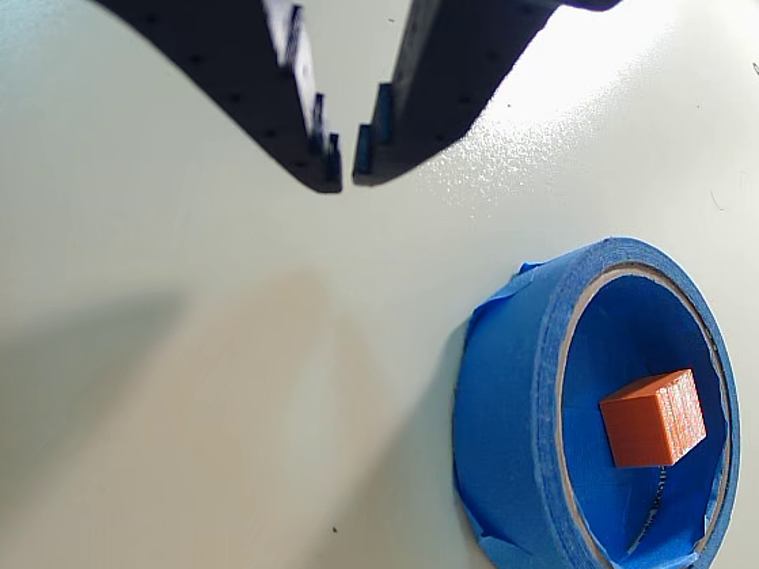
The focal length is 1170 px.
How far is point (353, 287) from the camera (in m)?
0.159
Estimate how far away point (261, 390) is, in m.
0.148
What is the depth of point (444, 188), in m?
0.171
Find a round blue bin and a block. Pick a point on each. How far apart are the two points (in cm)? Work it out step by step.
Round blue bin: at (532, 437), depth ~ 15.8 cm
Block: at (653, 420), depth ~ 17.9 cm
Difference in the image plane ~ 2.2 cm
Depth difference = 17.9 - 15.8 = 2.1 cm
Distance = sqrt(difference in the image plane**2 + depth difference**2) = sqrt(2.2**2 + 2.1**2) = 3.0 cm
